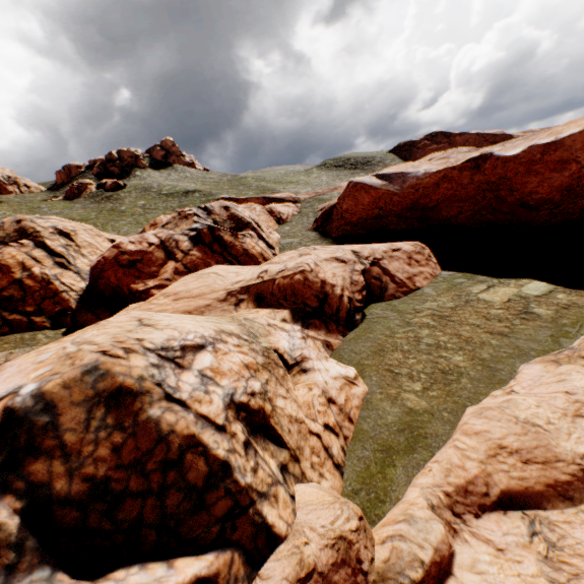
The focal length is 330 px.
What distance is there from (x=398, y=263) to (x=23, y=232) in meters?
29.5

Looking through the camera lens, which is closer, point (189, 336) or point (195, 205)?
point (189, 336)

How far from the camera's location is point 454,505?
8.18 meters

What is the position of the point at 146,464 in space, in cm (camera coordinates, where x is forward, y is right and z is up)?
(639, -294, -350)

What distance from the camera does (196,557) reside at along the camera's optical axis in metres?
5.72

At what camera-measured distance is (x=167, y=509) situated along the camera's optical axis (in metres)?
6.19

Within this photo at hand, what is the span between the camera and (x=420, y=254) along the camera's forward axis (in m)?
24.8

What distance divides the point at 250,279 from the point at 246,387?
11.4 meters

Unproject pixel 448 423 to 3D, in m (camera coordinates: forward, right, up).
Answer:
(12.28, 5.94, -4.99)

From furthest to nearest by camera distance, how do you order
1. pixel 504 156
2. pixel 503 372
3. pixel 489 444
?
pixel 504 156 → pixel 503 372 → pixel 489 444

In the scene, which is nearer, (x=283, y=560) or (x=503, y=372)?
(x=283, y=560)

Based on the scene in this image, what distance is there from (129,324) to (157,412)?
4.00m

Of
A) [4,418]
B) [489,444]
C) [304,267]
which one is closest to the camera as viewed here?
[4,418]

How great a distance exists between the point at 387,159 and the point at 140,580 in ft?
249

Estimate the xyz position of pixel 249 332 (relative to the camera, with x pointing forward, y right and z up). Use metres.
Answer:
(11.81, -1.57, -1.50)

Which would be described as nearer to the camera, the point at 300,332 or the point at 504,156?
the point at 300,332

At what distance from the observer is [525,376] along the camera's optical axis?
43.8ft

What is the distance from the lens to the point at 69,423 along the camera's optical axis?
6.38m

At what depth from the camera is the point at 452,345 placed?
1641 cm

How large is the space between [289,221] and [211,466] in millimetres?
37794

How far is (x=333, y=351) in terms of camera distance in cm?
1636

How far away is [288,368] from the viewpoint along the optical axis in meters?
14.1

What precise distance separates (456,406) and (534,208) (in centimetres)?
2325
